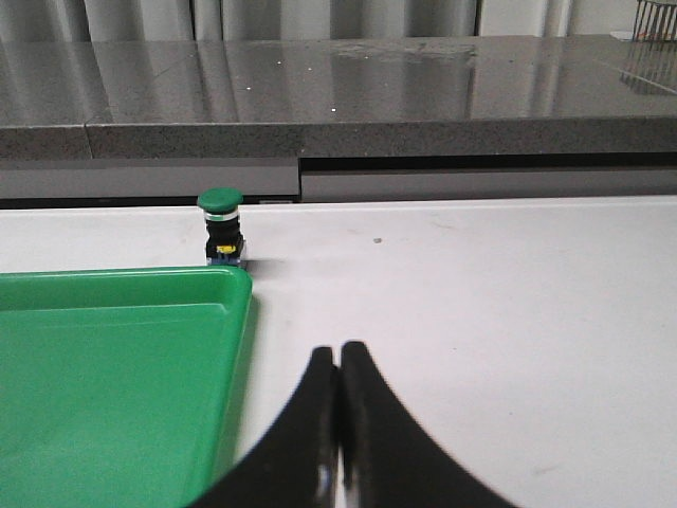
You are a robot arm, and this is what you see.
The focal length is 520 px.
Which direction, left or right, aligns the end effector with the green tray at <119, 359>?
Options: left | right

left

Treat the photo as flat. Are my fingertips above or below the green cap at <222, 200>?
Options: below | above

below

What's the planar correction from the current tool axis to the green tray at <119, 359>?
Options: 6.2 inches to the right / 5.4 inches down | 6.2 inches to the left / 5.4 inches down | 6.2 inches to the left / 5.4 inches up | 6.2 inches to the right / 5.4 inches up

6.2 inches to the left / 5.4 inches down

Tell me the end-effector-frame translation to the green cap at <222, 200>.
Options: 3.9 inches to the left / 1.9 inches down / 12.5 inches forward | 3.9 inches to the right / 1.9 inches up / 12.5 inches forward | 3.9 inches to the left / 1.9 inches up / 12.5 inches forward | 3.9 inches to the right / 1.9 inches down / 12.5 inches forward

3.9 inches to the left / 1.9 inches down / 12.5 inches forward

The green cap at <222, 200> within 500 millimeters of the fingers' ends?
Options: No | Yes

Yes

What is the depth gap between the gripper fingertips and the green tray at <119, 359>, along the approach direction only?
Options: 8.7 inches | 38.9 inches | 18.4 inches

8.7 inches

